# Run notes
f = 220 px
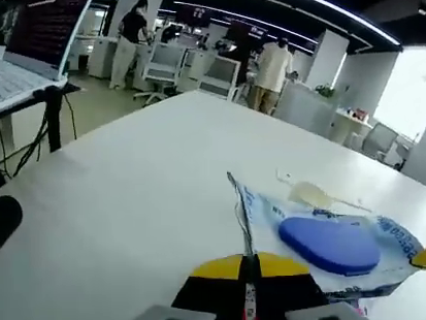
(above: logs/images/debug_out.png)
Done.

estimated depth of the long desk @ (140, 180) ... 14.5 inches
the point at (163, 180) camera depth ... 15.2 inches
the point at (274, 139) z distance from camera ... 29.5 inches
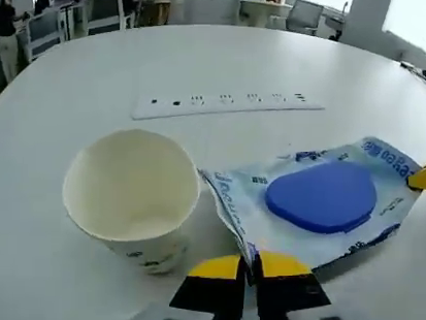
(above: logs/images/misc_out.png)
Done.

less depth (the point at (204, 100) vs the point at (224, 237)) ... The point at (224, 237)
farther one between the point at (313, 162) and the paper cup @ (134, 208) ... The point at (313, 162)
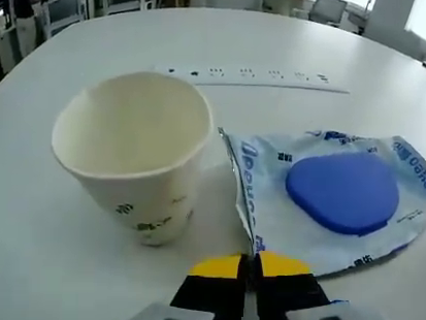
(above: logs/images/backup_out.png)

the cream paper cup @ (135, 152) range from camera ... 5.0 inches
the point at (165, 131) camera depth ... 4.6 inches
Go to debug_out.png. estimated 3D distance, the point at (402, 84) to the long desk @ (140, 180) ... 175.2 inches
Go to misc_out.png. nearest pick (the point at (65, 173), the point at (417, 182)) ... The point at (417, 182)
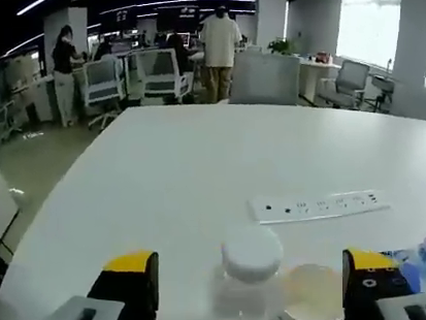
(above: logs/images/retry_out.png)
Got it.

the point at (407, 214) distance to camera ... 11.8 inches
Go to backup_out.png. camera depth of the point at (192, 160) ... 2.9 inches
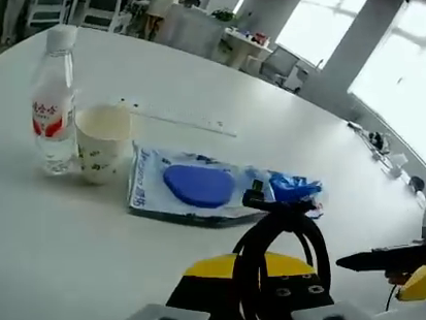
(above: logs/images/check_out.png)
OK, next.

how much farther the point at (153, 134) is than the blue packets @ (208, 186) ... 2.4 inches
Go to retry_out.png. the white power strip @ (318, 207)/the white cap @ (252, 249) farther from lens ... The white power strip
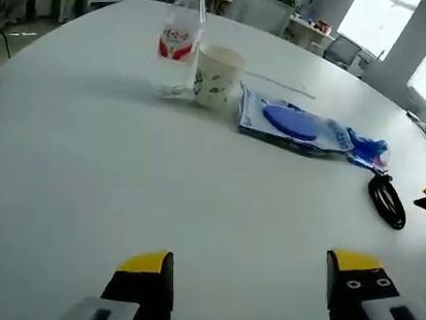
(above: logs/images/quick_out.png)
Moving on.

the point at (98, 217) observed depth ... 6.8 inches
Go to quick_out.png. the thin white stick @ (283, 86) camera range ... 18.6 inches
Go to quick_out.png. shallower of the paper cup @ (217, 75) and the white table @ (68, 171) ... The white table
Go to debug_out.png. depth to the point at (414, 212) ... 20.8 inches
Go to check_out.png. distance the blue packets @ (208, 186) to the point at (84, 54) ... 22.1 inches
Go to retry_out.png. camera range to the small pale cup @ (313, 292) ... 6.4 inches
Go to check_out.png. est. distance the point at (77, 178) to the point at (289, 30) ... 174.8 inches
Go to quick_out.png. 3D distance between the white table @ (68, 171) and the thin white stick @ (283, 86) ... 18.1 inches
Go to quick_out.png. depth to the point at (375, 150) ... 14.5 inches
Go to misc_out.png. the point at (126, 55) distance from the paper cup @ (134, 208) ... 16.9 inches
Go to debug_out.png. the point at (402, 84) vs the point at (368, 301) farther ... The point at (402, 84)
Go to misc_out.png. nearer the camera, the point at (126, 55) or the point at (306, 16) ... The point at (126, 55)
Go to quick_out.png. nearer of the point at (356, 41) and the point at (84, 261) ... The point at (84, 261)
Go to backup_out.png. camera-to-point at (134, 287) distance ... 4.2 inches
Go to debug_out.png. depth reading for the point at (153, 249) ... 10.1 inches
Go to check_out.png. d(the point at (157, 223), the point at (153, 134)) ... 7.0 inches
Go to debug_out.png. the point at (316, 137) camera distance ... 37.5 inches
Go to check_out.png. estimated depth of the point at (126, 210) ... 9.7 inches
